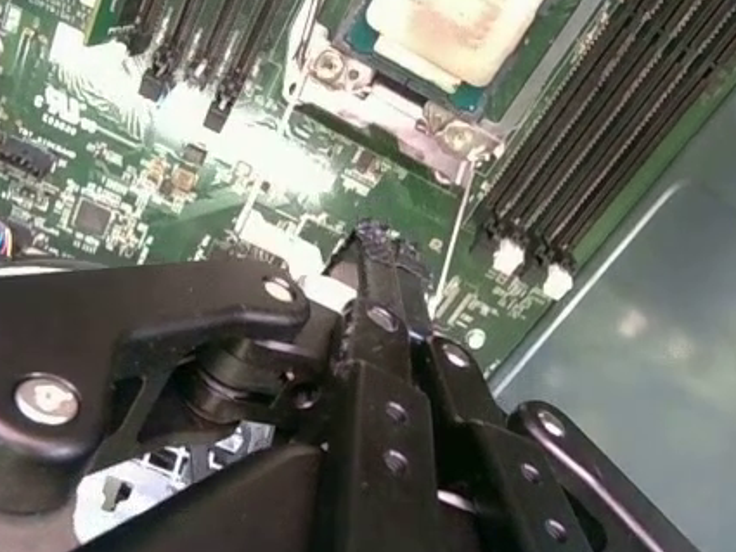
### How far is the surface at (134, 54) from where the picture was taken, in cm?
20.2 cm or so.

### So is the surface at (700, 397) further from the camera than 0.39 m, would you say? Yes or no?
no

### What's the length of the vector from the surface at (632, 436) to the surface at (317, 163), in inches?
~5.0 in

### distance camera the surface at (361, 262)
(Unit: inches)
6.0 in or so.

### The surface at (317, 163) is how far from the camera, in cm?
The camera is 23.0 cm from the surface at (317, 163).

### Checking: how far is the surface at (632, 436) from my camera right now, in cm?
Close to 19.3 cm.

